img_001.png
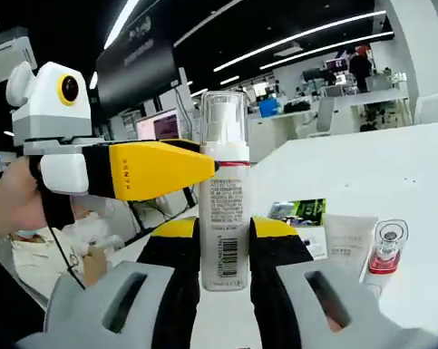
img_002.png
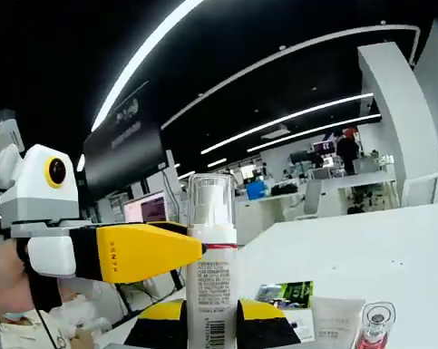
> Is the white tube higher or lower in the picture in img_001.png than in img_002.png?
higher
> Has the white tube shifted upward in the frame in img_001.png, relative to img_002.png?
yes
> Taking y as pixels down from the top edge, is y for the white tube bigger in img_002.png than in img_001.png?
yes
